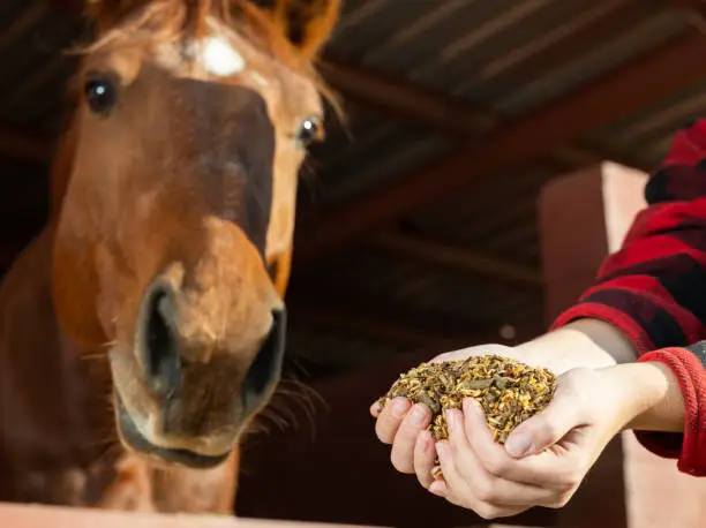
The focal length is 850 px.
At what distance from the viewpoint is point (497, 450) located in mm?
529

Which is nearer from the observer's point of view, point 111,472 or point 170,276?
point 170,276

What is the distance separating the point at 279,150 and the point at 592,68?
4.09 feet

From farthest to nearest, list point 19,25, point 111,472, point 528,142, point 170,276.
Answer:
point 528,142, point 19,25, point 111,472, point 170,276

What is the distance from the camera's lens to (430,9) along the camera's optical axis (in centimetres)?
207

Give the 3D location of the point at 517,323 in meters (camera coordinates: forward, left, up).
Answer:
(3.87, -0.75, -0.27)

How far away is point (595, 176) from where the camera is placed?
1496mm

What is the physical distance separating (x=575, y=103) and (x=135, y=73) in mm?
1410

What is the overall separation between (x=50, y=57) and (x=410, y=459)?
1884mm

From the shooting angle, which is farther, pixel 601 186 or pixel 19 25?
pixel 19 25

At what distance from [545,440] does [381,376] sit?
1.64 meters

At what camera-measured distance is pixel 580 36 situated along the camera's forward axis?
7.19 ft

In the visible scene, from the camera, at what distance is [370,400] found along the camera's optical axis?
7.11ft

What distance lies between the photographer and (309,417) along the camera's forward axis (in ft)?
6.87

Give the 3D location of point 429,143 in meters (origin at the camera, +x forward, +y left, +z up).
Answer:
(2.69, -0.24, 0.38)

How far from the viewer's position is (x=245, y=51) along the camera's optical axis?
1.46m

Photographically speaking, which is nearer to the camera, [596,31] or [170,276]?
[170,276]

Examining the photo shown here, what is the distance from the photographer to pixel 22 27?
205cm

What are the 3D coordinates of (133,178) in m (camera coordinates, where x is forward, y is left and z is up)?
(1.31, 0.34, 0.13)

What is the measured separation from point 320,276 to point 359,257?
177 millimetres

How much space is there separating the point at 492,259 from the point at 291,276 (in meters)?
0.82

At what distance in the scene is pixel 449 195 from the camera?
2881 millimetres

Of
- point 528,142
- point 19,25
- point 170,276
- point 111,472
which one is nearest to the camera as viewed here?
point 170,276
